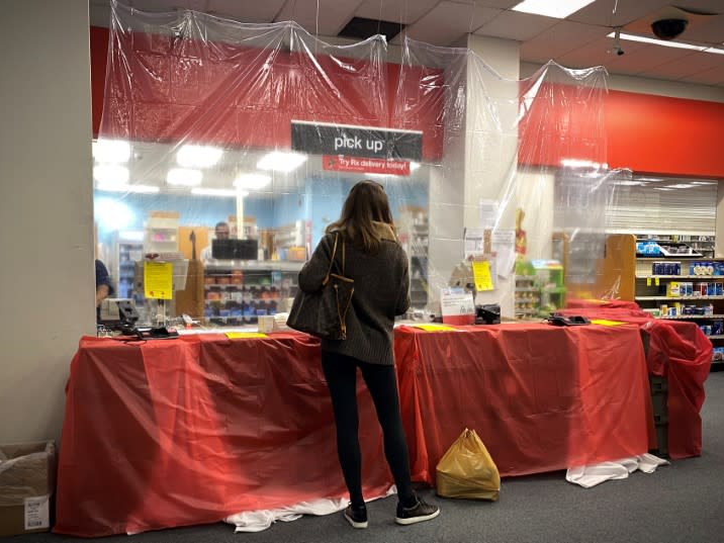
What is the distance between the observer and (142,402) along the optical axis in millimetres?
2586

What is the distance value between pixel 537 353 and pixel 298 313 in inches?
57.7

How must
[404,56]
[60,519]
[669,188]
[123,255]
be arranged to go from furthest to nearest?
[669,188], [404,56], [123,255], [60,519]

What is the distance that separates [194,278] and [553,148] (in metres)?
2.55

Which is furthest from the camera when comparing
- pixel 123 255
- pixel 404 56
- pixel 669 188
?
pixel 669 188

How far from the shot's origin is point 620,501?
294 cm

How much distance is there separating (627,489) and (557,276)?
1.55m

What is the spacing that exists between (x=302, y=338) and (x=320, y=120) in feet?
4.26

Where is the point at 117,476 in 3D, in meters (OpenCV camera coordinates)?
(-1.05, 0.88, 2.53)

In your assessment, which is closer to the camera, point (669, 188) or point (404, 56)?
point (404, 56)

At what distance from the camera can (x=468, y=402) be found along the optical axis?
3.09 meters

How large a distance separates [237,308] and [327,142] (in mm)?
1098

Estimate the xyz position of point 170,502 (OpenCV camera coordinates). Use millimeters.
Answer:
(-842, 1014, 2592)

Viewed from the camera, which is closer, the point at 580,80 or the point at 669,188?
the point at 580,80

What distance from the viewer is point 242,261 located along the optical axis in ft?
11.0

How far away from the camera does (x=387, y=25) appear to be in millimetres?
5095

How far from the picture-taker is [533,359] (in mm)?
3239

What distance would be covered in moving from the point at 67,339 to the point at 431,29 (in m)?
3.89

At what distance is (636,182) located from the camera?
7.06 metres

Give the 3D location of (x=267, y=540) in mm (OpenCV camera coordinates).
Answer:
(-401, 1143, 2498)

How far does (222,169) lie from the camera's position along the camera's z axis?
3245 millimetres

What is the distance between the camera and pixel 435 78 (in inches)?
144
